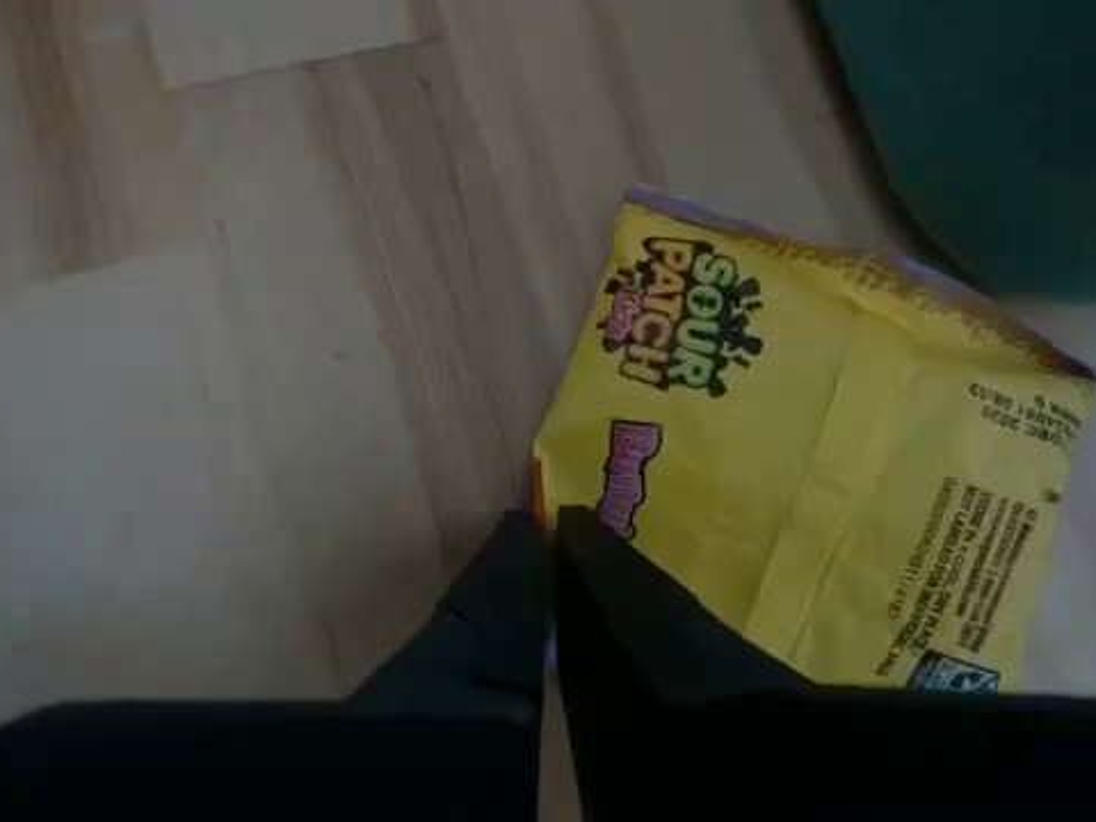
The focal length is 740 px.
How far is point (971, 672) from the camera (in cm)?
10.3
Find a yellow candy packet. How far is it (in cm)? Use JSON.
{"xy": [811, 425], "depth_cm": 10.5}
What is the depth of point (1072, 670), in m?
0.108
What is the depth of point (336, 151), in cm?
10.4
